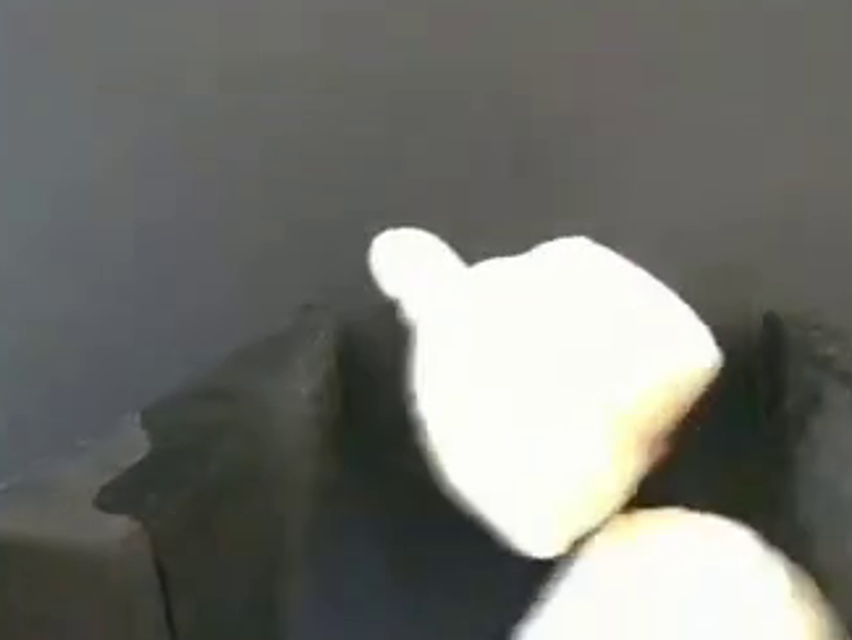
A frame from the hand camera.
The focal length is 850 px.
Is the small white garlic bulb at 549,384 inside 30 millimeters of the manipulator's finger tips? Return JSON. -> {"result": true}
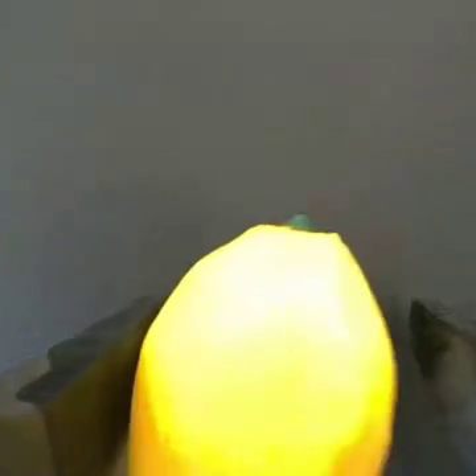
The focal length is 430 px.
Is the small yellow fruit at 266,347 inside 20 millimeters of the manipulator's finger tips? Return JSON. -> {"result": false}
